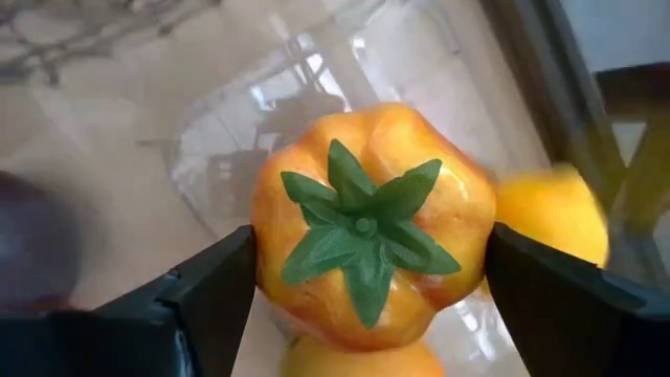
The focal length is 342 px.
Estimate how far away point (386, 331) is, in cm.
9.0
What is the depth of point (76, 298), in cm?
16.6
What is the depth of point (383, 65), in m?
0.161
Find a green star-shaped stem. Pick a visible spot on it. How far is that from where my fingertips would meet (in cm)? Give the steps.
Where the fingertips would meet: pixel (369, 246), depth ≈ 10.9 cm
Green star-shaped stem: pixel (373, 243), depth ≈ 9.3 cm
Ahead = object depth - fingertip depth = 9.3 - 10.9 = -1.6 cm
Right of the fingertips ≈ -0.1 cm
Down from the fingertips ≈ -0.4 cm
Straight-line distance = √(ahead² + right² + down²) = √((-1.6)² + (-0.1)² + (-0.4)²) = 1.7 cm
